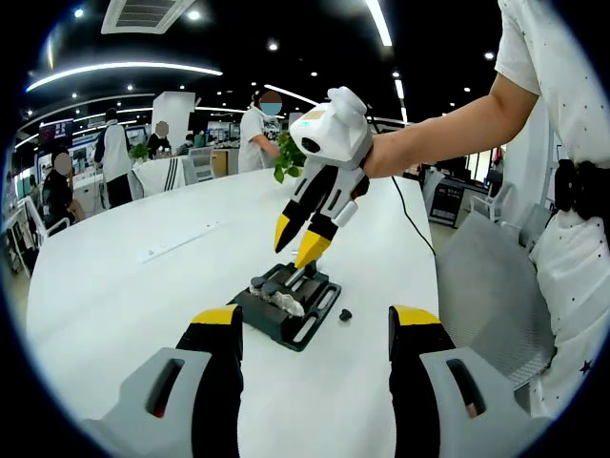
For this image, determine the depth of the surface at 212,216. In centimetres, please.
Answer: Depth: 61.9 centimetres.
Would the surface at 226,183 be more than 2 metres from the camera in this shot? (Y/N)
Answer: N
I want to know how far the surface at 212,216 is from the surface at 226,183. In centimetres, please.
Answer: My estimate is 51.5 centimetres.
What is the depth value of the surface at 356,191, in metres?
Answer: Roughly 0.225 metres from the viewpoint.
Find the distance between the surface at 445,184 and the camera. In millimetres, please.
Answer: Somewhere near 2589 millimetres.
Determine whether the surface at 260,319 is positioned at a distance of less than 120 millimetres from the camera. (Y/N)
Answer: N
